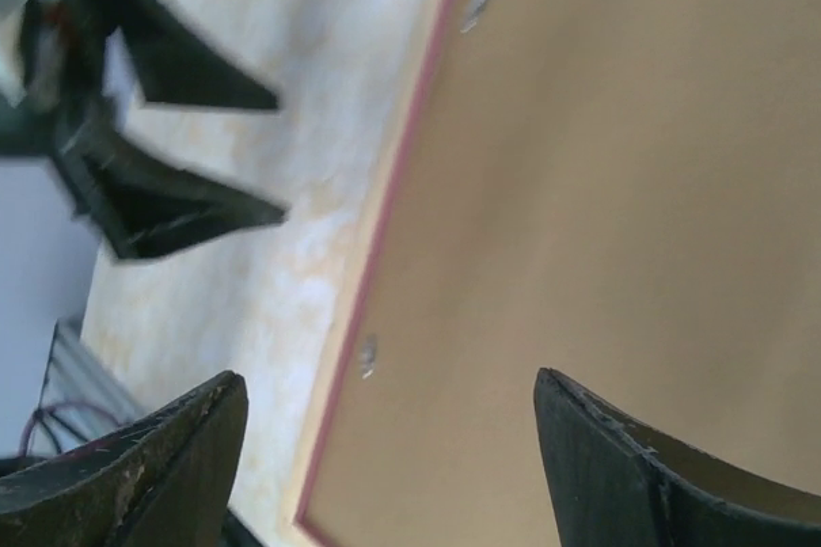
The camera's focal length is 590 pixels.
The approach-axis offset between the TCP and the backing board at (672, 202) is 111 millimeters.
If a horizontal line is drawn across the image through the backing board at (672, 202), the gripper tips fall below it.
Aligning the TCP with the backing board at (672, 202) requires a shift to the right.
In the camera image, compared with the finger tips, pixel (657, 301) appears higher.
